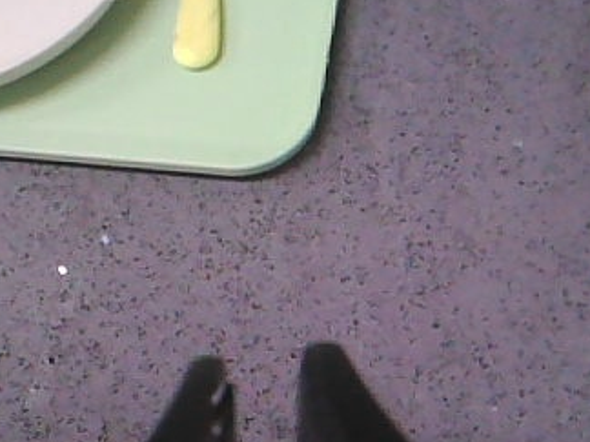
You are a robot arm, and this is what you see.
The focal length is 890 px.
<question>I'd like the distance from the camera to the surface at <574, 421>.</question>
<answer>~0.324 m</answer>
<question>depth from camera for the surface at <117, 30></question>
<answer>~0.432 m</answer>
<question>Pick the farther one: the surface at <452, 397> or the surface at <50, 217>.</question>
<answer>the surface at <50, 217></answer>
